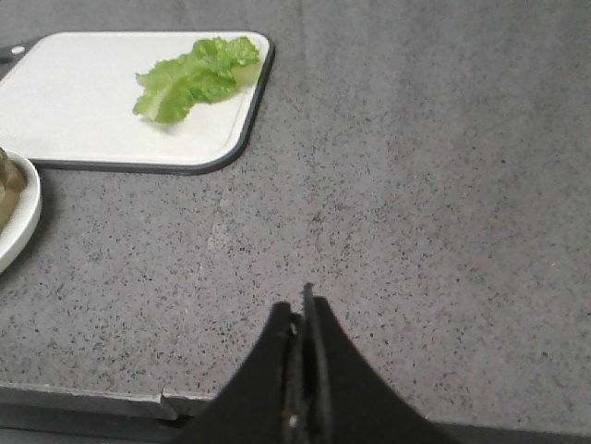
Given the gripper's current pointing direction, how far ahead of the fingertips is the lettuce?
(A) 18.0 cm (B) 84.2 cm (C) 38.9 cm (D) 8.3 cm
(C)
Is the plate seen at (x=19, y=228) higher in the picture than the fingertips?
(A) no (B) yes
(B)
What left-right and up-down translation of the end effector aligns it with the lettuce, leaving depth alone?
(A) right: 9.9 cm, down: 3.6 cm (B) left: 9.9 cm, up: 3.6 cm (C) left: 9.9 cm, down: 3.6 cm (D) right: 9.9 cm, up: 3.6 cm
(B)
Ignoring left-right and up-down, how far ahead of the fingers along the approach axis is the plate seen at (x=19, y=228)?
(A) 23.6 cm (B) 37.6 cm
(A)
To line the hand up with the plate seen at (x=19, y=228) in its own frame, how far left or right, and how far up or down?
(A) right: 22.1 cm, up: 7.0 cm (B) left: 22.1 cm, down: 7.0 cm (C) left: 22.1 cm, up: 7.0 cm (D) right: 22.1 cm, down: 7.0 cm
(B)
